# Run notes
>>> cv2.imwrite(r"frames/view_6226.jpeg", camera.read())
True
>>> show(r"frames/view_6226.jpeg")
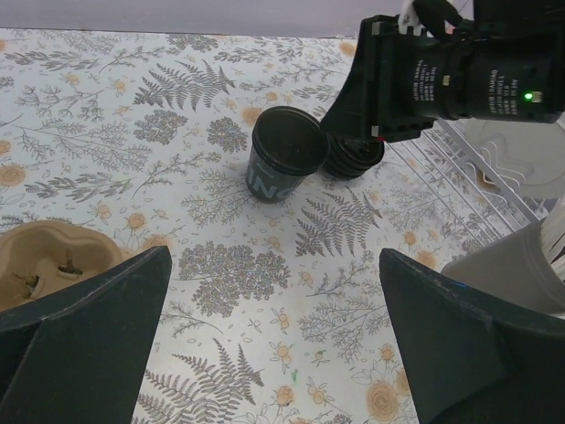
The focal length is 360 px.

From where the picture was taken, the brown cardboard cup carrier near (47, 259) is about 332 mm away.
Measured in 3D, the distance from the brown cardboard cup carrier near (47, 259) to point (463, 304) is 363 mm.
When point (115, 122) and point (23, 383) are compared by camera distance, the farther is point (115, 122).
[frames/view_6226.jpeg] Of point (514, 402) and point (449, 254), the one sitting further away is point (449, 254).
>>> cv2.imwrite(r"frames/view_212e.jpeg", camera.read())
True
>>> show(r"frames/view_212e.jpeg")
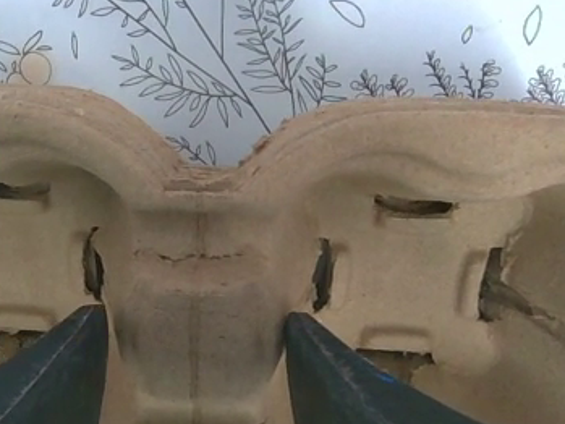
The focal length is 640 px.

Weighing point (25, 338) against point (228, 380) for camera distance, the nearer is point (228, 380).
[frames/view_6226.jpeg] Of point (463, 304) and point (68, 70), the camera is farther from point (68, 70).
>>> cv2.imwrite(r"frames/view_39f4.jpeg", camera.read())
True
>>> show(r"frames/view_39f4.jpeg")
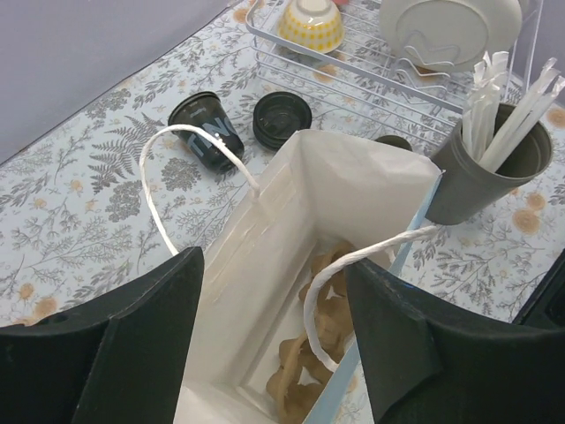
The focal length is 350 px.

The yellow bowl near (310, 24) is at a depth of 561 mm.
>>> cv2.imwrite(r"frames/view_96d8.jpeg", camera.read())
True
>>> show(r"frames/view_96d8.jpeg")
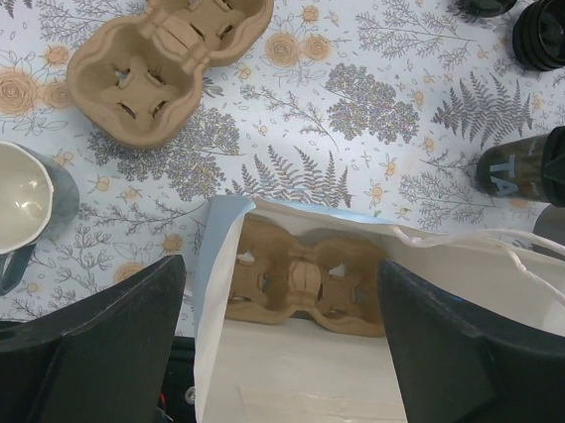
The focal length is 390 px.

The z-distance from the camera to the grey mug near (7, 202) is 356 mm.
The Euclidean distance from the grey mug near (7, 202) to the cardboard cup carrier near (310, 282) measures 299 mm.
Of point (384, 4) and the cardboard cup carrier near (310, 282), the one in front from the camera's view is the cardboard cup carrier near (310, 282).
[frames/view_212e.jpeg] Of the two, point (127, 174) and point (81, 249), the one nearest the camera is point (127, 174).
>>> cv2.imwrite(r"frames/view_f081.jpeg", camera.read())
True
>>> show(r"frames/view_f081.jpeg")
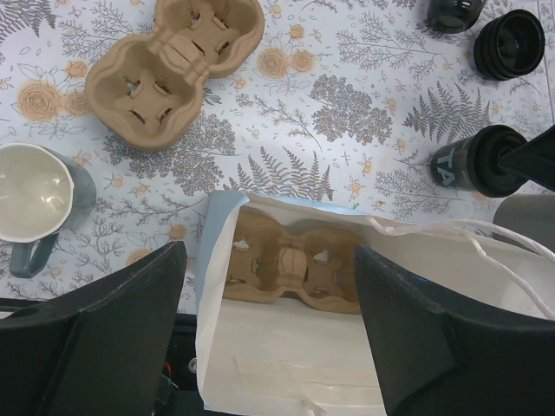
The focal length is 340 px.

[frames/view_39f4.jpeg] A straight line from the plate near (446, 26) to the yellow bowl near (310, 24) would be 204 mm long.
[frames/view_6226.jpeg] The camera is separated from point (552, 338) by 59 mm.
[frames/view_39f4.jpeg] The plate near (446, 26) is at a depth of 499 mm.
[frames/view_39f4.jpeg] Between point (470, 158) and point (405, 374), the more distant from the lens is point (470, 158).
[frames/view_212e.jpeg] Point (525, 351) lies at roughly 171 mm from the camera.
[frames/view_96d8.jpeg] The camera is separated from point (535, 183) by 416 mm.
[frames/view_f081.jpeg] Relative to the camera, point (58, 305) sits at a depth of 80 mm.
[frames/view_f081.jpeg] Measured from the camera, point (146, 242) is 413 mm away.
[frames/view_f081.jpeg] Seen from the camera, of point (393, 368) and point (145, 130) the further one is point (145, 130).
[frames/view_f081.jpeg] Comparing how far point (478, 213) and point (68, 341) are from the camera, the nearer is point (68, 341).
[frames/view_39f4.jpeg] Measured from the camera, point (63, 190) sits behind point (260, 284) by 178 mm.
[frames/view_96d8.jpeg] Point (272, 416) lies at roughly 209 mm from the camera.
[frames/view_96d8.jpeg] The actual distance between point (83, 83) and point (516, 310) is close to 390 mm.
